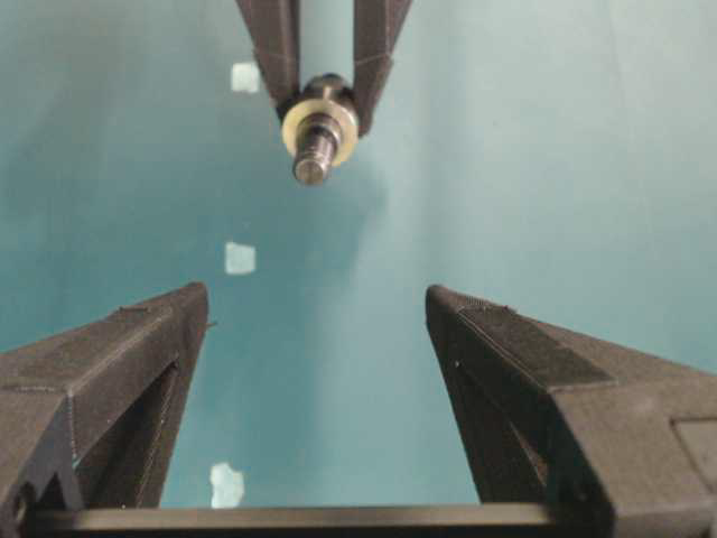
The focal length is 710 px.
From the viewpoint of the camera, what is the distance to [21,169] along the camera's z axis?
0.29m

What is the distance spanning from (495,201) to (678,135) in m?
0.10

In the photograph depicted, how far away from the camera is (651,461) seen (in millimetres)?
70

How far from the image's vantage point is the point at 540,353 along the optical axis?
97 millimetres

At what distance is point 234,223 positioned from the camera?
305 millimetres

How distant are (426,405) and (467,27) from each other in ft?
0.63

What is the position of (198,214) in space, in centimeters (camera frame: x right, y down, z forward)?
(-6.2, -2.1, 30.4)

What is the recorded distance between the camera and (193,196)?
30.7cm

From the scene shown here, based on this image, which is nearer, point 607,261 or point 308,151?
point 308,151

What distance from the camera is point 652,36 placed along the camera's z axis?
1.226 feet

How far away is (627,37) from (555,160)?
0.301ft

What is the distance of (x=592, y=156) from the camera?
339mm

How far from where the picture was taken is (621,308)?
0.31 metres

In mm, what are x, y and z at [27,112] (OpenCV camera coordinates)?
(-137, -66, 307)

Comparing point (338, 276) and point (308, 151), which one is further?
point (338, 276)

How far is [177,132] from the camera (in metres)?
0.32

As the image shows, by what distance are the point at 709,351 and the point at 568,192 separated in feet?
0.30

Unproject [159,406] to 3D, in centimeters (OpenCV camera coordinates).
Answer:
(-3.4, 2.6, 13.0)

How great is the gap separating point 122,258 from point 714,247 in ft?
0.86

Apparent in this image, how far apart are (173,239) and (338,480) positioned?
0.390 feet
